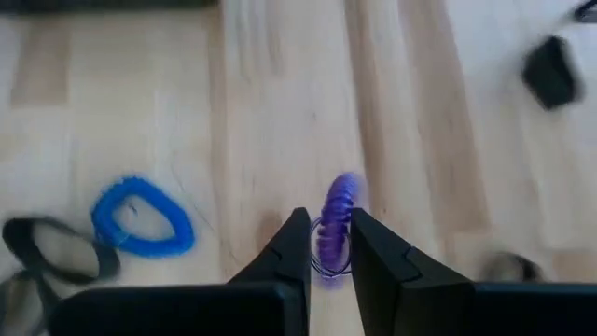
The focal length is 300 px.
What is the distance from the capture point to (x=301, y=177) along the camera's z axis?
7.87 inches

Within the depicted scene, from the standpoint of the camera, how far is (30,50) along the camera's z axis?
18.4cm

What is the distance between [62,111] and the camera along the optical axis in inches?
7.14

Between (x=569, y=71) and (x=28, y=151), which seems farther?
(x=569, y=71)

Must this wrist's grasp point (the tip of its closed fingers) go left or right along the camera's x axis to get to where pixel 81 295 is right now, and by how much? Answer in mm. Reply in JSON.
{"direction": "left", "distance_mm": 36}

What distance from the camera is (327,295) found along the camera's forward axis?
0.618 ft

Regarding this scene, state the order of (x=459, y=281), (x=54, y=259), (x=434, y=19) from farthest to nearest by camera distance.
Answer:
(x=434, y=19) → (x=54, y=259) → (x=459, y=281)

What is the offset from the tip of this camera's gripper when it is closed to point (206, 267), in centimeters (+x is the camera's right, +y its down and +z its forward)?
(-6.9, 4.0, 7.0)

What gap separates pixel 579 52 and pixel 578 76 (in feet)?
0.08

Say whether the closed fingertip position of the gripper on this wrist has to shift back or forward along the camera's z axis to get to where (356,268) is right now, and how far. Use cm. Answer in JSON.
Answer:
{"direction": "back", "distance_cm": 2.3}

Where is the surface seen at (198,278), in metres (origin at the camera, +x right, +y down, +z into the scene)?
(-0.063, 0.065, 0.178)

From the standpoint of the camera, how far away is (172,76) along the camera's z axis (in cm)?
19.7

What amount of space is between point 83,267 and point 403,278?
179 mm

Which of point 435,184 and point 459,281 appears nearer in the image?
point 459,281

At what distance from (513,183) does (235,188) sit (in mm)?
206

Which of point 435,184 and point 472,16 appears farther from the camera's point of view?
point 472,16

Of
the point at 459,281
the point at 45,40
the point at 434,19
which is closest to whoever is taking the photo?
the point at 459,281

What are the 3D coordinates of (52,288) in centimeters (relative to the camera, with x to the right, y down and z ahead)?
(-13.6, 6.5, 16.1)

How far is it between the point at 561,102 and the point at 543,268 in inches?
4.99

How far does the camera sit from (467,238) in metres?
0.21

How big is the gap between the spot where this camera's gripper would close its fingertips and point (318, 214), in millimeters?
90

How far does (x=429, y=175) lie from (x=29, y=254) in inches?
9.68

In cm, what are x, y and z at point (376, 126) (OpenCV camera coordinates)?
(5.1, -3.0, 21.6)

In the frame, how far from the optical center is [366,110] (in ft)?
0.71

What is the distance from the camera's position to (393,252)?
0.234ft

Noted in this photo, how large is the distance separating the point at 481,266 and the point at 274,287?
0.22 metres

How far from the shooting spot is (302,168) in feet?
0.66
